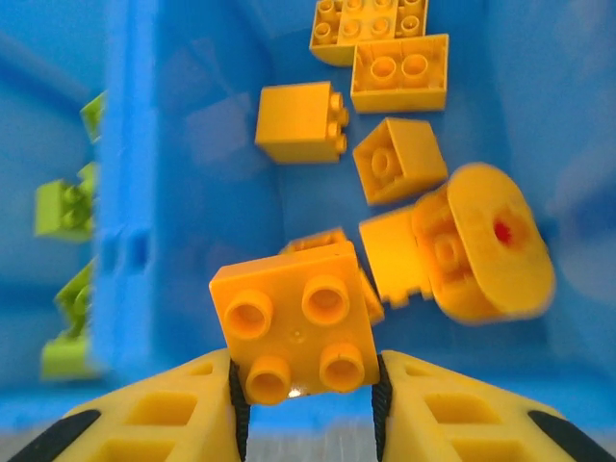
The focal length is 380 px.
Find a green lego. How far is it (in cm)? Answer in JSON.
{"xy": [92, 113], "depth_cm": 26.4}
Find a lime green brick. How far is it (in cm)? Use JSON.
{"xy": [64, 217], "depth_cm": 22.9}
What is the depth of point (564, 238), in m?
0.144
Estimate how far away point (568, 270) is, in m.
0.143
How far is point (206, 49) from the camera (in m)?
0.159
